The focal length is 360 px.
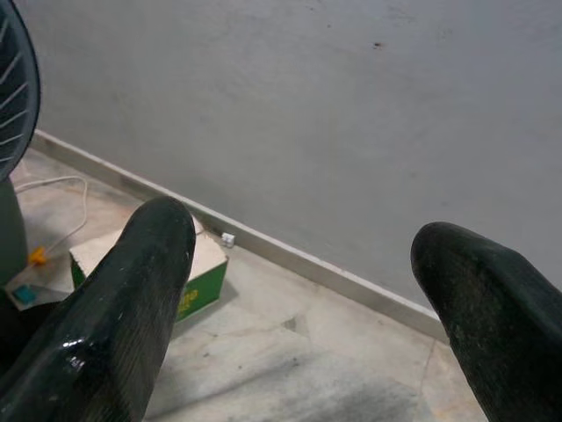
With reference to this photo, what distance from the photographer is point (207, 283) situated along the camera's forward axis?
0.83m

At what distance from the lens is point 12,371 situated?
6.3cm

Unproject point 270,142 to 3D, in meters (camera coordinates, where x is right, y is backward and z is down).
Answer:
(-0.033, -0.815, -0.157)

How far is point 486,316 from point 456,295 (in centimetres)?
1.0

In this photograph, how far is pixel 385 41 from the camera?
0.60 metres

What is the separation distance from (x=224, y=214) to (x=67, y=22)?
58.4 cm

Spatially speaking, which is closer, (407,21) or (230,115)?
(407,21)

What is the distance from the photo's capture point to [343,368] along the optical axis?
2.894 ft

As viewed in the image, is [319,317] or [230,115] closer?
[230,115]

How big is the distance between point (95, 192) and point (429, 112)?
933 millimetres

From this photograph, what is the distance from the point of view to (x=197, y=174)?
0.95m

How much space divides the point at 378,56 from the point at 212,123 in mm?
403

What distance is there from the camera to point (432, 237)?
0.10m

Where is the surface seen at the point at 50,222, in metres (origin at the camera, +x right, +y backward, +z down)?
(-0.632, -0.952, 0.030)

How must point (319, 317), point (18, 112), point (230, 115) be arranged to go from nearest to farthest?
point (18, 112) → point (230, 115) → point (319, 317)

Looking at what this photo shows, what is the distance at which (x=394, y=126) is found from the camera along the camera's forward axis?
0.69m

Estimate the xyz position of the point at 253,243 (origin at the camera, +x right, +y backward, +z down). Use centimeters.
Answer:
(-9.1, -102.2, 9.3)

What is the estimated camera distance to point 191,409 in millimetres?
760

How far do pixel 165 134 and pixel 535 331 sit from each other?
3.060ft

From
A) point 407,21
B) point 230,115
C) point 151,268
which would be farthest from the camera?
point 230,115

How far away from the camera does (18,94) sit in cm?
28.7

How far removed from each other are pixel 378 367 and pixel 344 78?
70.0 cm

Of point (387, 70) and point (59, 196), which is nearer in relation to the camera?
point (387, 70)
